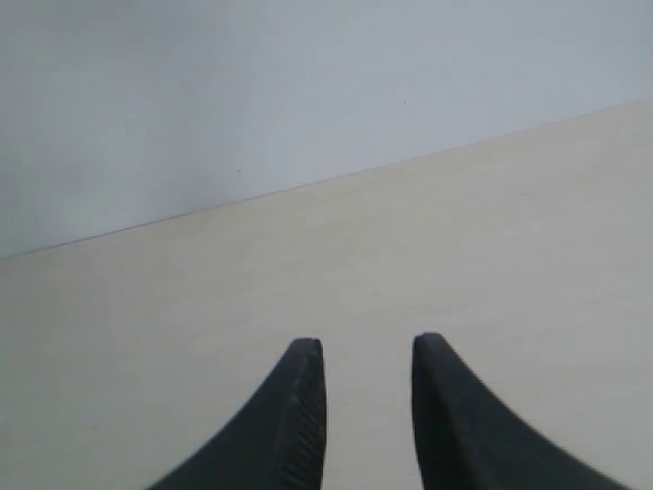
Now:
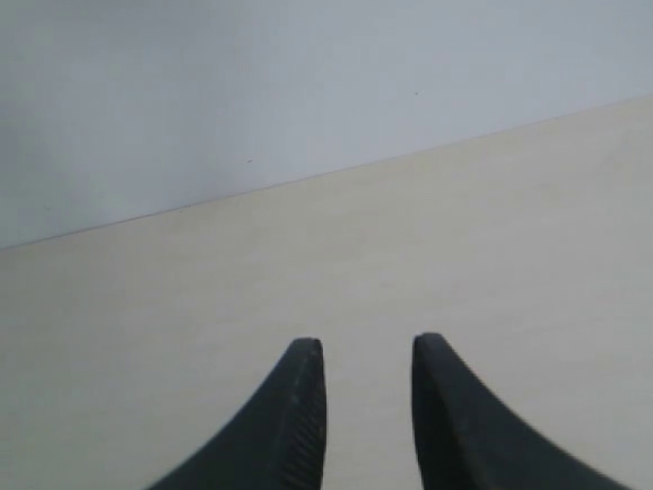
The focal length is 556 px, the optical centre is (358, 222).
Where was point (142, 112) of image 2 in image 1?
[132, 122]
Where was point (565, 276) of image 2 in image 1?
[555, 282]
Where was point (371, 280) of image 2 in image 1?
[362, 289]
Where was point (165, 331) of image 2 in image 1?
[155, 343]
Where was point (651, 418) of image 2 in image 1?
[642, 424]
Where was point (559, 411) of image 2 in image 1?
[551, 418]
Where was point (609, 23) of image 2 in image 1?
[595, 31]
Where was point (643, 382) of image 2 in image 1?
[634, 388]
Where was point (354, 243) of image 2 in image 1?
[345, 252]
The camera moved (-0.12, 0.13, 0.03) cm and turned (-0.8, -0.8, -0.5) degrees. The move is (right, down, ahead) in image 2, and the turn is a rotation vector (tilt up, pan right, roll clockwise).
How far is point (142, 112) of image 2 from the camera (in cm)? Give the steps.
Same point in image 1: (132, 122)
Lens distortion: small
Corrected for the turn = (132, 122) rotated by (0.8, 0.8, 0.5) degrees = (141, 113)
Shift in x = 141 - 142 = -1 px, too small to triangulate
Depth ~ 59.0 cm
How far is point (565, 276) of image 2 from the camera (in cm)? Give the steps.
Same point in image 1: (555, 282)
Lens distortion: small
Corrected for the turn = (555, 282) rotated by (0.8, 0.8, 0.5) degrees = (563, 276)
Shift in x = 563 - 565 = -2 px, too small to triangulate
Depth ~ 50.3 cm
